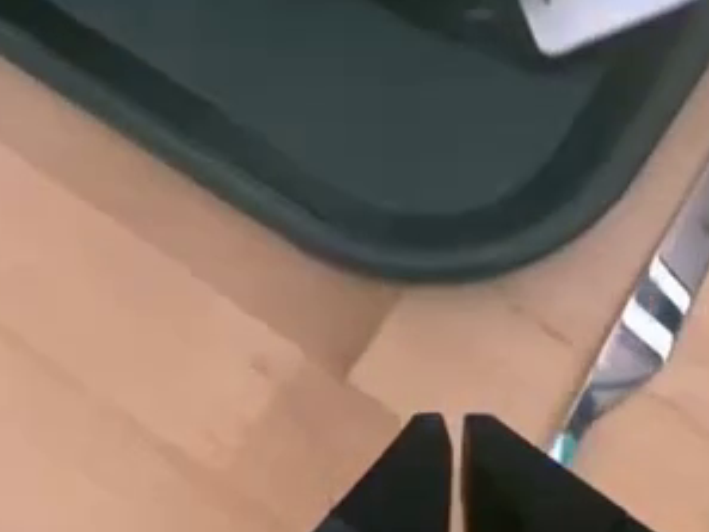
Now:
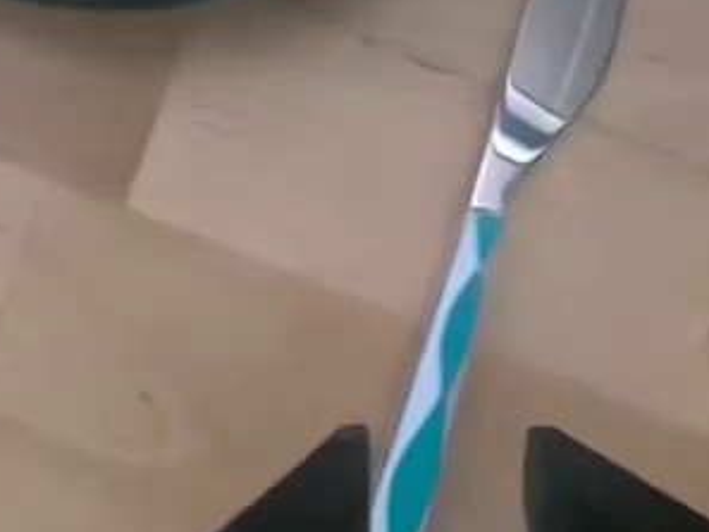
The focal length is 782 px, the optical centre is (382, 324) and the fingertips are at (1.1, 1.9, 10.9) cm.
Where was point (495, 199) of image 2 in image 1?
[578, 425]
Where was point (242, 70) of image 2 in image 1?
[436, 313]
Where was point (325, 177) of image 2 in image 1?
[474, 388]
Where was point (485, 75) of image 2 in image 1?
[587, 347]
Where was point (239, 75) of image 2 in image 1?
[434, 316]
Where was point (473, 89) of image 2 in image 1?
[577, 354]
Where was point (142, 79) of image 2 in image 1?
[375, 307]
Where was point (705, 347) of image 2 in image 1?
out of view
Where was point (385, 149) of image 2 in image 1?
[515, 379]
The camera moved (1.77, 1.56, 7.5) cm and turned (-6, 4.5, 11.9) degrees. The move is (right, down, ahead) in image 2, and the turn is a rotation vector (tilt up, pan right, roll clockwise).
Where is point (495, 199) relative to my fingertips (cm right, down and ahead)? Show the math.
Match in image 1: (578, 425)
Lens distortion: small
Without the rotation = (578, 425) rotated by (6, -4.5, -11.9) degrees = (521, 307)
Shift in y = 307 - 199 = 108 px
Pixels from centre = 307 - 324 = -17 px
Depth = (focal length · move down - pixels from centre · move ahead) / shift = (782 · 1.56 - (-17) · 7.5) / 108 = (1219.92 - (-127.5)) / 108 = 1347.42 / 108 = 12.5 cm
Right of the camera = (x - centre x) · depth / focal length = (495 - 382) · 12.5 / 782 = 1.8 cm
Down from the camera = (y - centre y) · depth / focal length = (199 - 324) · 12.5 / 782 = -2.0 cm
Offset = (right, down, depth) - fingertips = (1.8, -2.0, 12.5) - (1.1, 1.9, 10.9) = (0.7, -3.9, 1.6) cm
Between the fingers? no
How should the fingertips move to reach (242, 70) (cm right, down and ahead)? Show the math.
Match in image 1: (436, 313)
Lens distortion: small
Without the rotation = (436, 313) rotated by (6, -4.5, -11.9) degrees = (363, 227)
Shift in y = 227 - 70 = 157 px
Pixels from centre = 227 - 324 = -97 px
Depth = (focal length · move down - pixels from centre · move ahead) / shift = (782 · 1.56 - (-97) · 7.5) / 157 = (1219.92 - (-727.5)) / 157 = 1947.42 / 157 = 12.4 cm
Right of the camera = (x - centre x) · depth / focal length = (242 - 382) · 12.4 / 782 = -2.2 cm
Down from the camera = (y - centre y) · depth / focal length = (70 - 324) · 12.4 / 782 = -4.0 cm
Offset = (right, down, depth) - fingertips = (-2.2, -4.0, 12.4) - (1.1, 1.9, 10.9) = (-3.3, -5.9, 1.5) cm
Between the fingers? no
